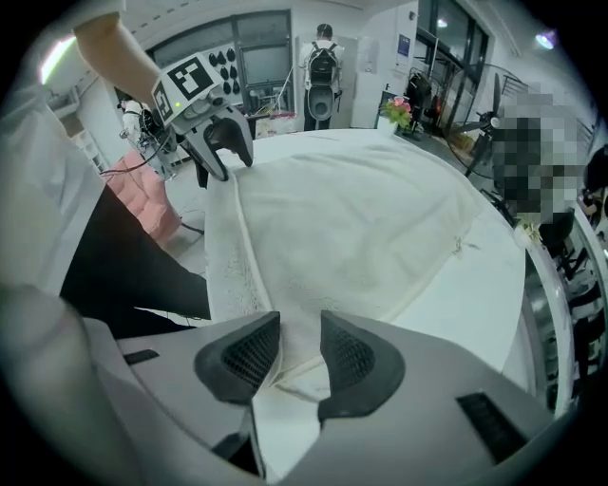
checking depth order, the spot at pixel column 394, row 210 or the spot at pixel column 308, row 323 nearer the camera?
spot at pixel column 308, row 323
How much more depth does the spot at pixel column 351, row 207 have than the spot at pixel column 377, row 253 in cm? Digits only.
4.4
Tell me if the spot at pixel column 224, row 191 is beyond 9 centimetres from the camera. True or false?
True.
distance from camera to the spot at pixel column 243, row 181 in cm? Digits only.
23.5
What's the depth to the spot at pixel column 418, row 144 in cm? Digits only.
190.3
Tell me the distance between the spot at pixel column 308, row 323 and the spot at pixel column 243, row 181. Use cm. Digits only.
24.1
